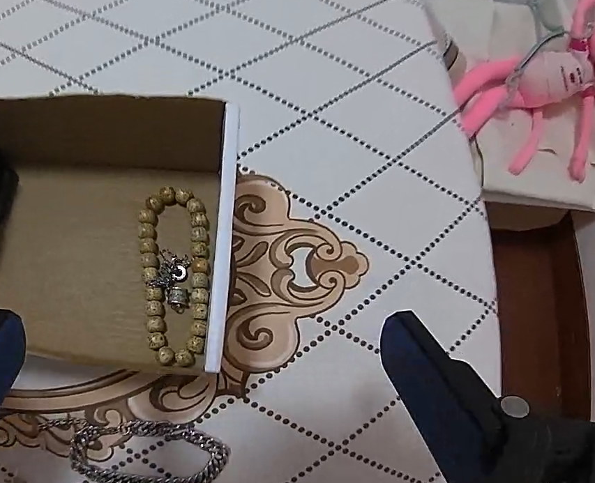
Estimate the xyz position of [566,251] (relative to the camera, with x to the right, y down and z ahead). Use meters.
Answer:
(0.551, 0.036, 0.748)

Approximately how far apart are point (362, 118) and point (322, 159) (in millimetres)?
45

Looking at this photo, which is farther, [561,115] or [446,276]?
[561,115]

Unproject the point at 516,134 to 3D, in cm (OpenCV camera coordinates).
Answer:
(37.1, -16.0, 63.3)

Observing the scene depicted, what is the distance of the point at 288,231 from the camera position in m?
0.25

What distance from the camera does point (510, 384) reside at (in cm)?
70.9

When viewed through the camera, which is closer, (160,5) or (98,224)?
(98,224)

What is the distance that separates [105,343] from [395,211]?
0.605 ft

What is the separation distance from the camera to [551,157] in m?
0.63

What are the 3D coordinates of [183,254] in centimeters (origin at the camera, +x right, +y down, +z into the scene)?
(-6.2, 0.8, 22.8)

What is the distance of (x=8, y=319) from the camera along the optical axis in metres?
0.09

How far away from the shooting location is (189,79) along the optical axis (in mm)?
265

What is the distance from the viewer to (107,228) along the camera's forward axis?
224mm

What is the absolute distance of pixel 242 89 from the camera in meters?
0.27

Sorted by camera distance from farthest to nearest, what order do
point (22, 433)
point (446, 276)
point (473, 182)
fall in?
point (473, 182)
point (446, 276)
point (22, 433)

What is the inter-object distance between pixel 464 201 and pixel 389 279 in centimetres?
7.9

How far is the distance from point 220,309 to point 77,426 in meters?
0.12

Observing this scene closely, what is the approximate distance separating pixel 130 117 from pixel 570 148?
2.402 ft

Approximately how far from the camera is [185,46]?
27.3 cm

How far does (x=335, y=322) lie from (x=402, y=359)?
0.432 ft

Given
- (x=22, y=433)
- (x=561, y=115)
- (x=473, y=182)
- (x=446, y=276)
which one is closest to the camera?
(x=22, y=433)

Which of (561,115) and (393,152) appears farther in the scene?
(561,115)

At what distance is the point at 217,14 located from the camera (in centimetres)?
28.7
